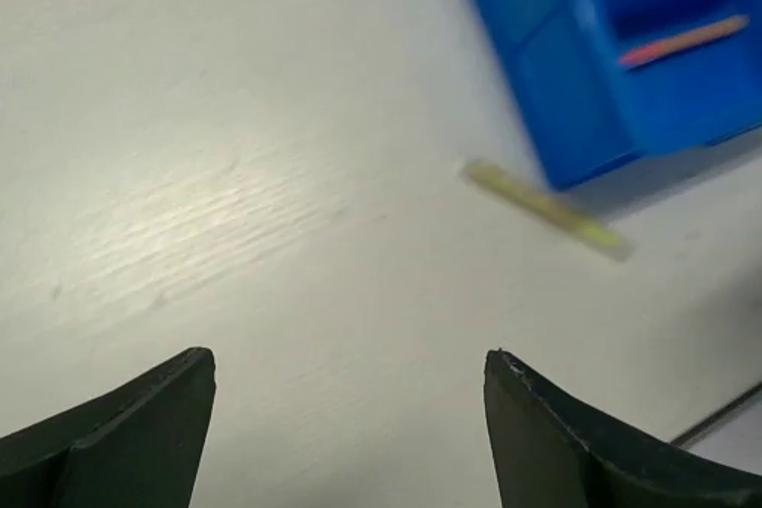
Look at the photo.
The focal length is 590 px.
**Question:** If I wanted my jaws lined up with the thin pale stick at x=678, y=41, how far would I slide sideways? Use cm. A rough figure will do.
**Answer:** 20 cm to the right.

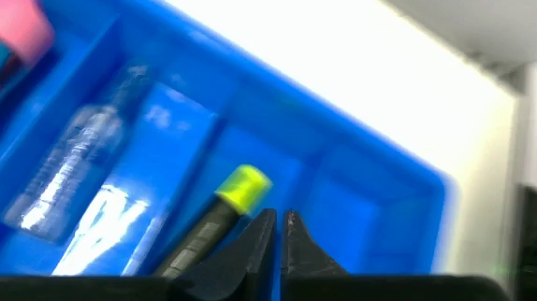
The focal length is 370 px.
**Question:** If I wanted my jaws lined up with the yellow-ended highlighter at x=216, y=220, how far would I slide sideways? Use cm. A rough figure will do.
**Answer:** 5 cm to the left.

